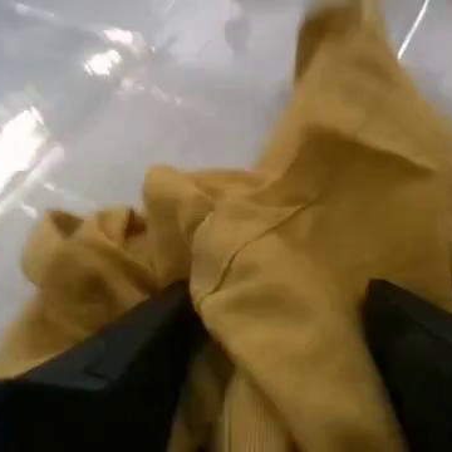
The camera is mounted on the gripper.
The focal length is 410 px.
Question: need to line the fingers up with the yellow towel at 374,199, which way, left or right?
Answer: Hmm, right.

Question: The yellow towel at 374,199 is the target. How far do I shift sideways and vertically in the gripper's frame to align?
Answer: Move 23 millimeters to the right and 27 millimeters up.

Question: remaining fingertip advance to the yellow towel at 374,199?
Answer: 6 millimeters ahead.

